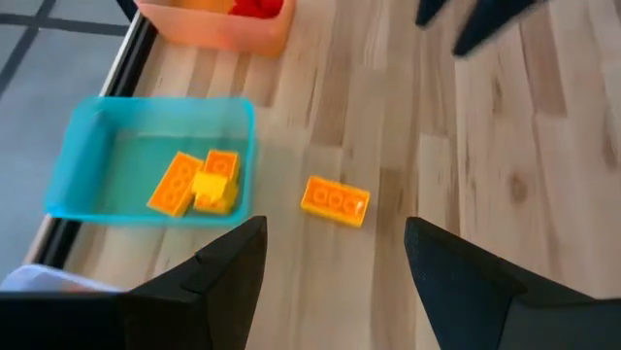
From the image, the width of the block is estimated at 3.9cm.
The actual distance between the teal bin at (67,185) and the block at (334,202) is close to 26.1cm.
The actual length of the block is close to 6.7cm.
